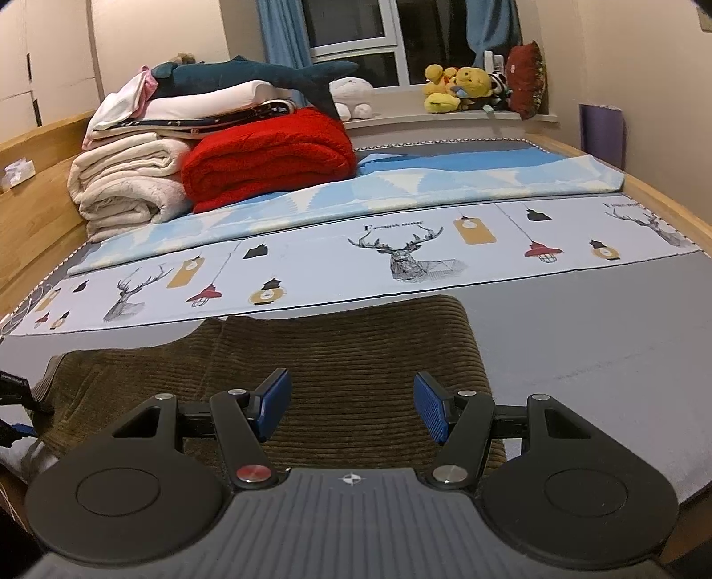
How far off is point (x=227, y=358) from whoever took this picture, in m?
Point (x=227, y=358) sits about 0.370 meters away.
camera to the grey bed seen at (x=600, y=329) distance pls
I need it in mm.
The camera is 346 millimeters from the grey bed seen at (x=600, y=329).
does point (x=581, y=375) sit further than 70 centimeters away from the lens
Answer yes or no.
No
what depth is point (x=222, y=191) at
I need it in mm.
It's about 1026 millimeters away.
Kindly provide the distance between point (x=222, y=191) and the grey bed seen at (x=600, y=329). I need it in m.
About 1.096 meters.
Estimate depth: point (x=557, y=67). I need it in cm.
Somewhere near 104.5 centimeters.
